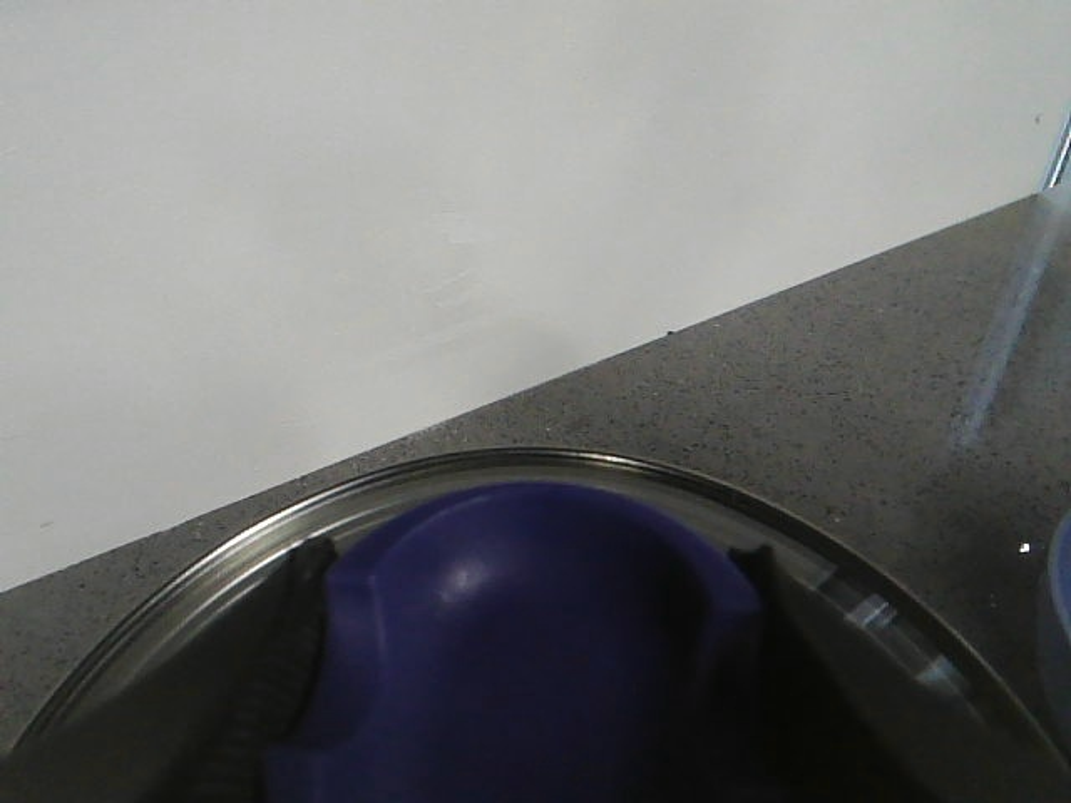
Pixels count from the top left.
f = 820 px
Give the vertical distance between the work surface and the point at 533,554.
8.1 inches

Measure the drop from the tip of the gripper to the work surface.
7.5 inches

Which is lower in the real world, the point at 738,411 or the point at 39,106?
the point at 738,411

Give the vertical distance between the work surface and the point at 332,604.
8.2 inches

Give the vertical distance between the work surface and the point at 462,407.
0.0 inches

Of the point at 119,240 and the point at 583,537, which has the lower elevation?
the point at 119,240

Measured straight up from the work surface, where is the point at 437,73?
7.0 inches

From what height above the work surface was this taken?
11.4 inches

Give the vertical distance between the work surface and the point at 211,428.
1.8 inches

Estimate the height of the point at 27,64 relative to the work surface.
8.0 inches

